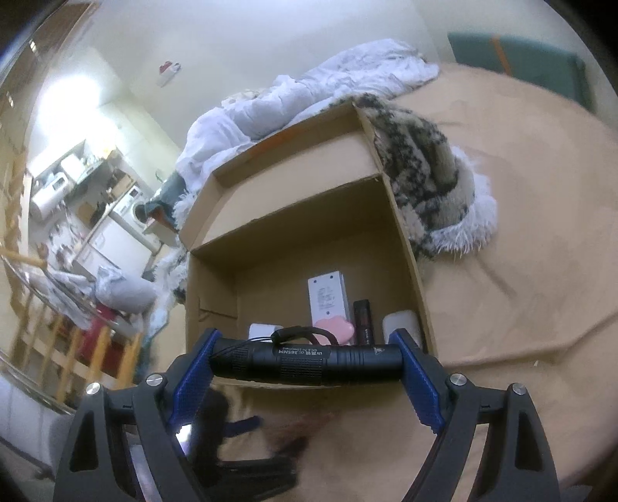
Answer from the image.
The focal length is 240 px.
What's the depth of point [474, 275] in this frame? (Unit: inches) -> 9.6
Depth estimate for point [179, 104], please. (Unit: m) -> 1.250
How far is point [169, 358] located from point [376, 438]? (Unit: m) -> 1.392
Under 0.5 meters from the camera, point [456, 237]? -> yes
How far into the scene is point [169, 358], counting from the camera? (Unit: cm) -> 118.4
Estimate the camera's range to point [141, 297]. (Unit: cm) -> 166.2
